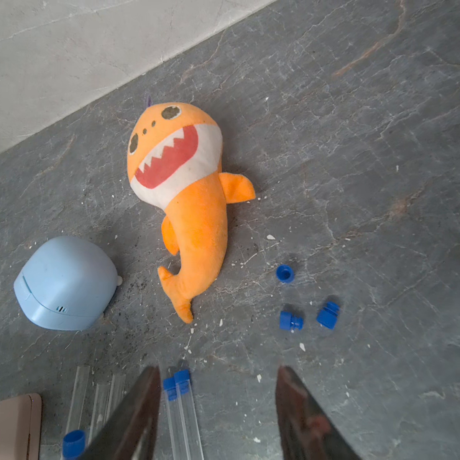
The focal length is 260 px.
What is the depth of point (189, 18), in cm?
42.3
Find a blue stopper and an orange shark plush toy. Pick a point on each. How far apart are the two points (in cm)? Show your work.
Blue stopper: at (327, 318), depth ≈ 22.6 cm
Orange shark plush toy: at (178, 179), depth ≈ 25.9 cm
Gap in the image plane ≈ 18.1 cm
Depth gap = 25.9 - 22.6 = 3.3 cm
Distance = √(gap in the image plane² + depth gap²) = √(18.1² + 3.3²) = 18.4 cm
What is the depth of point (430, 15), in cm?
27.5
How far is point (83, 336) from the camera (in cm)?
35.9
